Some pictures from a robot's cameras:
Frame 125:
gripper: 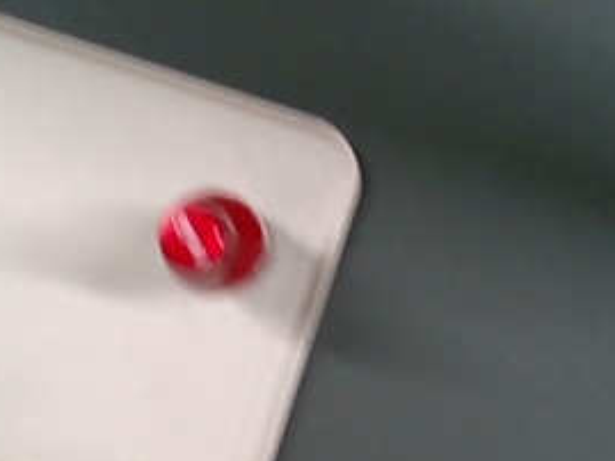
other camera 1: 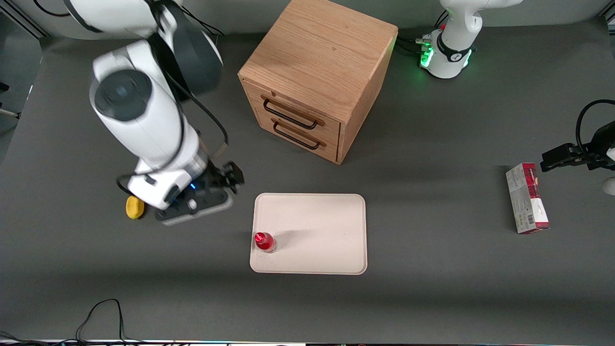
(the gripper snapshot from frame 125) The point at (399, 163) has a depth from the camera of 21.6in.
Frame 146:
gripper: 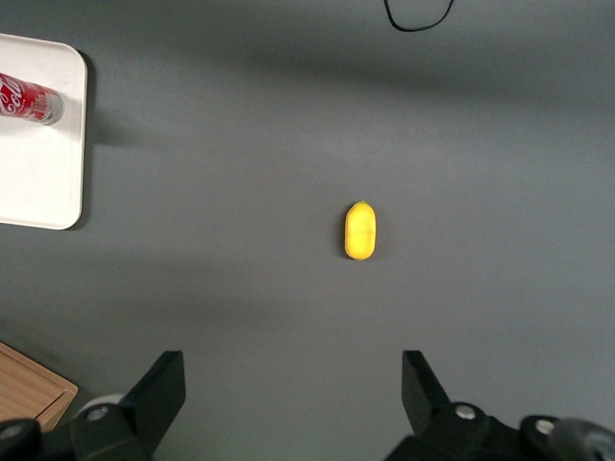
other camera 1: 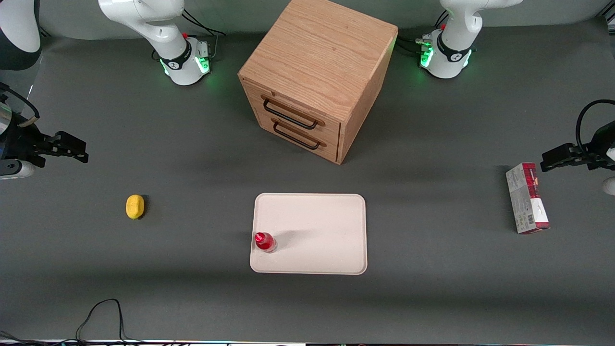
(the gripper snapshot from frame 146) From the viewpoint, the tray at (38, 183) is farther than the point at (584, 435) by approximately 18.2in.
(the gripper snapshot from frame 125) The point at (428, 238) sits 21.5in from the camera.
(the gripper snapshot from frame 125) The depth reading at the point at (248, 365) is 21.2in.
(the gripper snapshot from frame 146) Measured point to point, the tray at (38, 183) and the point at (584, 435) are 26.4in apart.
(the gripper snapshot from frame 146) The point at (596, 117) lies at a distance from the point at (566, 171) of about 3.6in.
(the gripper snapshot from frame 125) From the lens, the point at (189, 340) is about 21.3in away.
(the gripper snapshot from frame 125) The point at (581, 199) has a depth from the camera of 21.6in.
